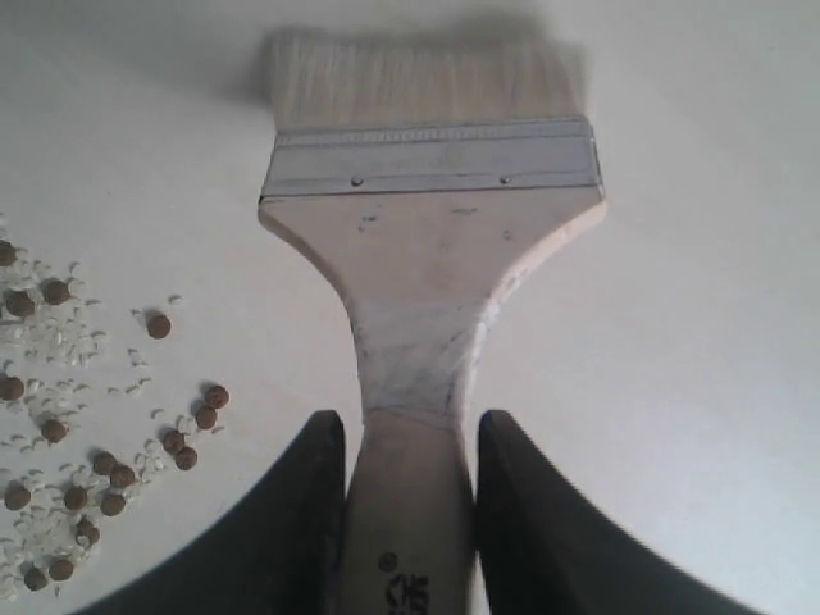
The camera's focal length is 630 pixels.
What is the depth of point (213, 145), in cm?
21.8
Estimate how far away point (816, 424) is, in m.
0.267
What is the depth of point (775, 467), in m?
0.268
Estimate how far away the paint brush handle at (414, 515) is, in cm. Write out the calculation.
True size ~ 2.0 cm
Edge pixels: (346, 510), (472, 520)
Size in pixels = sqrt((472 - 346)**2 + (520 - 510)**2) = 126 px
Distance from the camera = focal length * true size / size in pixels = 630 * 2.0 / 126 = 10.0 cm
